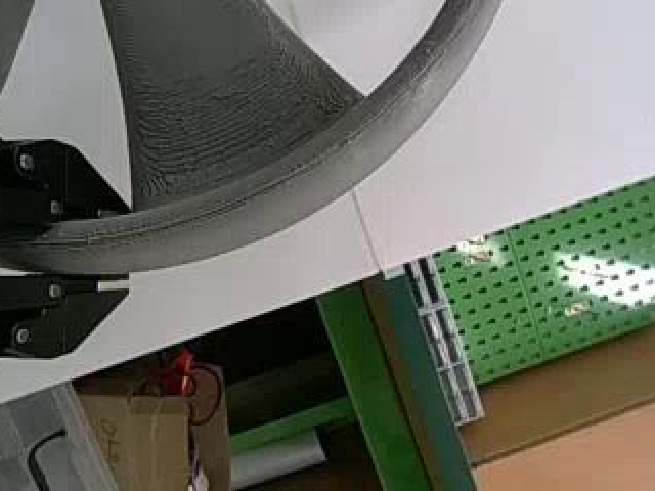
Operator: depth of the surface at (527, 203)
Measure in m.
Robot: Approx. 0.420 metres
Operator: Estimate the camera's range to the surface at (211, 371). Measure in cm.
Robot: Approx. 87.7 centimetres
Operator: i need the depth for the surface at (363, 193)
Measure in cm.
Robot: Approx. 40.7 centimetres
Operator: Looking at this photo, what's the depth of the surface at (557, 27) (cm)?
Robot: Approx. 40.7 centimetres
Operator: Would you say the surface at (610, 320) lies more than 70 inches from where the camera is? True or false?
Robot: False
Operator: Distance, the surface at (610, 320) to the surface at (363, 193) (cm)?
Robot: Approx. 118.4 centimetres
